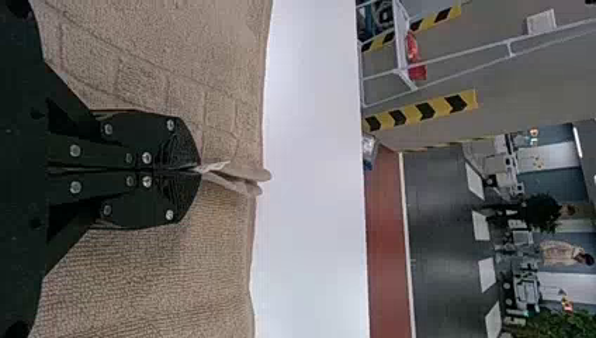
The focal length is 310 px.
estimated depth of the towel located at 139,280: 0.18 meters
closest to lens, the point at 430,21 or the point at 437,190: The point at 430,21
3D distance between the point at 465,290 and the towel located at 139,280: 5.30 meters
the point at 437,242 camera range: 3.77 meters
